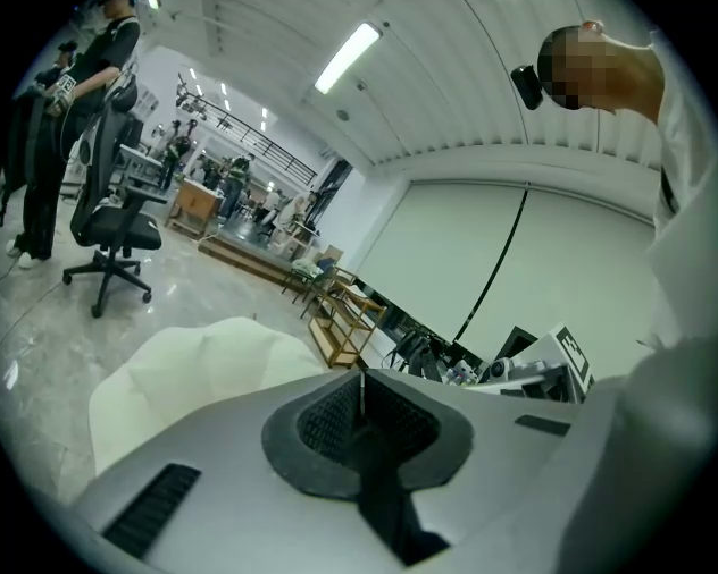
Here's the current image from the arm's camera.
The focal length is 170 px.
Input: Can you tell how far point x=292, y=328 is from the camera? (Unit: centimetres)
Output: Approximately 172.9 centimetres.
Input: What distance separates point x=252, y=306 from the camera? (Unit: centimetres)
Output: About 162.9 centimetres.
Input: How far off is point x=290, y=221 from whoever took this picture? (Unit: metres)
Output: Depth: 3.184 metres.
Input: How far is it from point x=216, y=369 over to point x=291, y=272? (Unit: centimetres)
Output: Around 242.4 centimetres, point to point.
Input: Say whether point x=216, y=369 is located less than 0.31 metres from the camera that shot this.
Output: nope
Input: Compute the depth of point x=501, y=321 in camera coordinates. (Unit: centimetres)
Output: Roughly 113.4 centimetres from the viewpoint.
